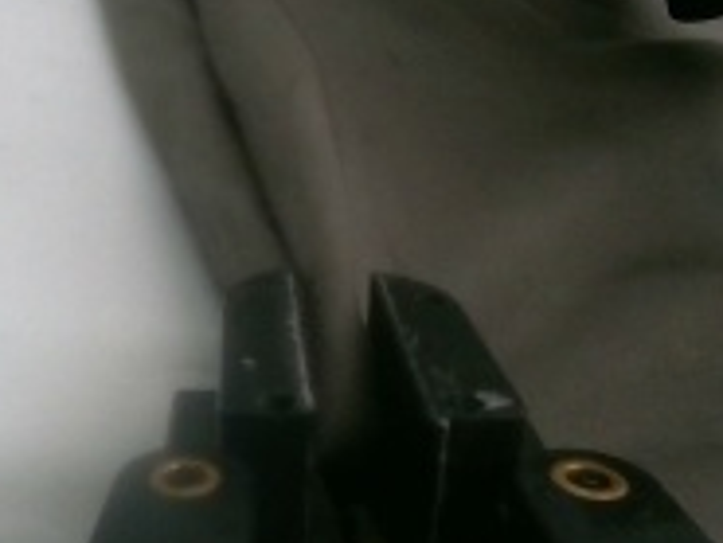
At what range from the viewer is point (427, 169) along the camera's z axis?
15.9 centimetres

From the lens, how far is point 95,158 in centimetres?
13.4

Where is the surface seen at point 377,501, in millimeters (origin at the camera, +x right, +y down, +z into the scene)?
(1, 25, 92)

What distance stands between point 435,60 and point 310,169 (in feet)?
0.203

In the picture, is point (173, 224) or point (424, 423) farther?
point (173, 224)

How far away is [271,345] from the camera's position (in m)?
0.084

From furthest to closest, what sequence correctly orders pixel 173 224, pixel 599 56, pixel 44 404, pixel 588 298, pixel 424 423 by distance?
pixel 599 56
pixel 588 298
pixel 173 224
pixel 44 404
pixel 424 423

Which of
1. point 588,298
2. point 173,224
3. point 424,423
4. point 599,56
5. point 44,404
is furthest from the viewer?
point 599,56

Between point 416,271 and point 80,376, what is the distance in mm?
53

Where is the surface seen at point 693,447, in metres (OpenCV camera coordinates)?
(0.051, 0.027, 0.137)

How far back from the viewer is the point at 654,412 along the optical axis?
0.139m

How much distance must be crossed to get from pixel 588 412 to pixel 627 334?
0.024m

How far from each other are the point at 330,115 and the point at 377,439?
0.256 feet

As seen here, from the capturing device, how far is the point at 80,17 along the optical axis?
6.12 inches

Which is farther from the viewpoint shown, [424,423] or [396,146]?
[396,146]

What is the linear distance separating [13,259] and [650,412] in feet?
0.327

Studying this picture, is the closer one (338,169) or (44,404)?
(44,404)

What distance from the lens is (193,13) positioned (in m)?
0.163

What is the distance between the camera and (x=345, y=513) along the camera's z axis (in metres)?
0.093

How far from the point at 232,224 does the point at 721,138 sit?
12.7 cm

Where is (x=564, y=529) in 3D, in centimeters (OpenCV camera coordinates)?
(1.6, 2.0, 6.8)

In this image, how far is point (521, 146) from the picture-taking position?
0.175 metres

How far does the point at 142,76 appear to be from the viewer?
0.146 meters
